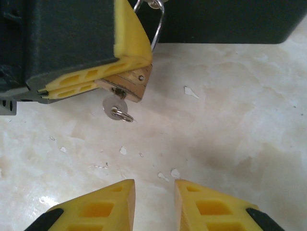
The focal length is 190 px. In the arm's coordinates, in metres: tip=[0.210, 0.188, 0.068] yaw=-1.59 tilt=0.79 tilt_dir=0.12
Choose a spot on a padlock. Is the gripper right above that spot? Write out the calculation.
Padlock: pixel (128, 84)
Going straight down, the gripper lands at: (164, 186)
Gap right in the picture ≈ -0.015 m
Gap up in the picture ≈ 0.058 m
Picture right, in the arm's axes = (cos(yaw), sin(yaw)) = (cos(-1.59), sin(-1.59)) = (-0.019, -1.000)
Picture up, in the arm's axes = (-sin(yaw), cos(yaw)) = (1.000, -0.019)
Move = gap right × picture right + gap up × picture up = -0.015 × (-0.019, -1.000) + 0.058 × (1.000, -0.019) = (0.058, 0.014) m
Target = tip + move = (0.210, 0.188) + (0.058, 0.014) = (0.268, 0.202) m
Distance to move = √(0.058² + 0.014²) = 0.060 m
Lined up (within 0.02 m)? 0.060 ≥ 0.02, so no
